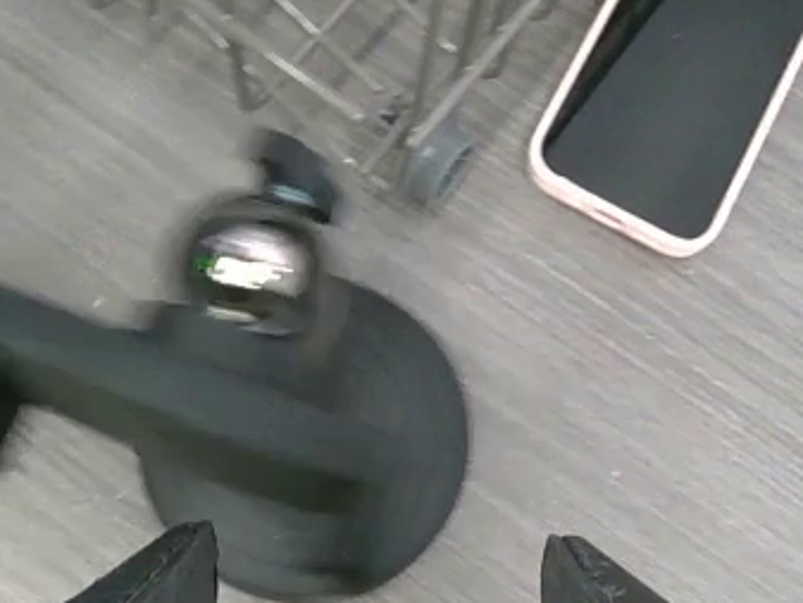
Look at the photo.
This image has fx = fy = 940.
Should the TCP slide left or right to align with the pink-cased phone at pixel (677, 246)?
Right
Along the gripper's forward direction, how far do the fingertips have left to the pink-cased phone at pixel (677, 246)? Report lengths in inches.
7.4 in
